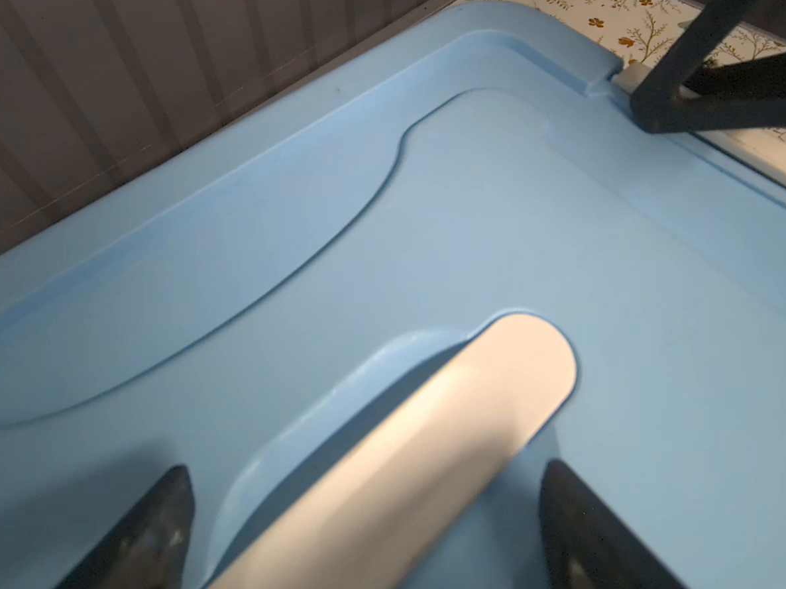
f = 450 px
What's the depth to the white handle at (318,572)?

Approximately 4 in.

